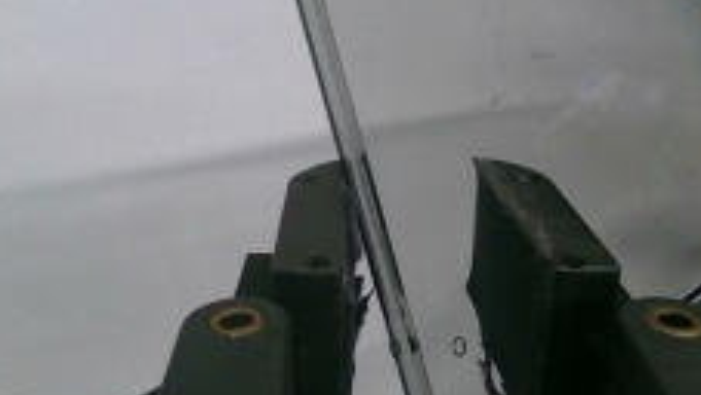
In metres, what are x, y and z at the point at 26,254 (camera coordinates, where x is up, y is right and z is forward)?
(-0.012, -0.066, 0.136)

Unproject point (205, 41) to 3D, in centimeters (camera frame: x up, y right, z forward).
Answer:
(4.8, -4.4, 20.6)

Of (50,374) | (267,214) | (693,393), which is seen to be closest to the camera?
(693,393)

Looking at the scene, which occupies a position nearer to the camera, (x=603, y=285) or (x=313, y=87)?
(x=603, y=285)

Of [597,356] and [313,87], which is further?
[313,87]

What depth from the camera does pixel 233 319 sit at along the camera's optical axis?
0.072m

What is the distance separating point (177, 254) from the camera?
153mm

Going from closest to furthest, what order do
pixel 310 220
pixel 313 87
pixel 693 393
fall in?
pixel 693 393
pixel 310 220
pixel 313 87

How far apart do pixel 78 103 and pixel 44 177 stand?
2.6 centimetres

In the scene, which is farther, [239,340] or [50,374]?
[50,374]

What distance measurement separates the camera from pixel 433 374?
0.320 feet

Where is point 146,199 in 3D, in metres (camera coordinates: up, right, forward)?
(0.000, -0.048, 0.159)

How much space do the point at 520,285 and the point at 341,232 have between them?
0.074 ft

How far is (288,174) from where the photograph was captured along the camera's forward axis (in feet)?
0.610

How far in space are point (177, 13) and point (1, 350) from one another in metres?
0.121

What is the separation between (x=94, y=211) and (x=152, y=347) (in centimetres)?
3.5

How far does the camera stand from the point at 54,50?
175mm

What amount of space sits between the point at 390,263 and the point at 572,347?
0.030 meters

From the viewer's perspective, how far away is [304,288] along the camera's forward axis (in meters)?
0.076

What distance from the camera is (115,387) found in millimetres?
127

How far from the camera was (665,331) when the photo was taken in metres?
0.065

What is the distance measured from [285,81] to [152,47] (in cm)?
4.1

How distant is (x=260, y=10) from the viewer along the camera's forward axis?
230 millimetres
